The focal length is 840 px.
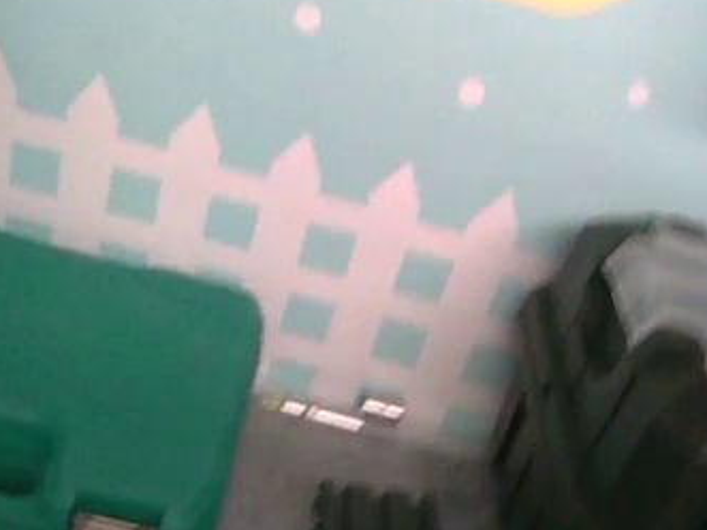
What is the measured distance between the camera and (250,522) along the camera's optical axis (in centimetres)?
43.5

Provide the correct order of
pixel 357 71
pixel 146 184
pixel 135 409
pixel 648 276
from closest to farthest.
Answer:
pixel 648 276, pixel 135 409, pixel 357 71, pixel 146 184

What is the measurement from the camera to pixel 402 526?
40.8cm

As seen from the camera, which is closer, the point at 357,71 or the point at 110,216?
the point at 357,71

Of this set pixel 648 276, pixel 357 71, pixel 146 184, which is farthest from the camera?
pixel 146 184

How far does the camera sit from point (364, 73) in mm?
458

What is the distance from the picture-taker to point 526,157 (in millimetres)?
471

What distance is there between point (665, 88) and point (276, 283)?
25.4 cm

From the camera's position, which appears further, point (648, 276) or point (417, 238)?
point (417, 238)

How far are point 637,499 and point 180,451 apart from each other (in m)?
0.20

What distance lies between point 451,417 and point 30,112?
12.74 inches

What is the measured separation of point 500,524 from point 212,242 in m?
0.24

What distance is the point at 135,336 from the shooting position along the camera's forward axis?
17.69 inches

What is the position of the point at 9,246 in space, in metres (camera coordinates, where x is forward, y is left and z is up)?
(0.486, 0.199, 0.011)

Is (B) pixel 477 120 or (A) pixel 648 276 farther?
(B) pixel 477 120

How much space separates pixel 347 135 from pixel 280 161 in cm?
4.2

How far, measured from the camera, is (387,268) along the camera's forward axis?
510 mm

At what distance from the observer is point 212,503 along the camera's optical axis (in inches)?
14.70

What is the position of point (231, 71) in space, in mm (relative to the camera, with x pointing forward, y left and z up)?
(464, 67, 107)

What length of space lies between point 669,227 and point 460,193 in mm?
120

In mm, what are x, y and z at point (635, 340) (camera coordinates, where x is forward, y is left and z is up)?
(353, -121, -32)

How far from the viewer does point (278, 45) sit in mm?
455

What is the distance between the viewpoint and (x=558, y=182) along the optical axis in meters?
0.48
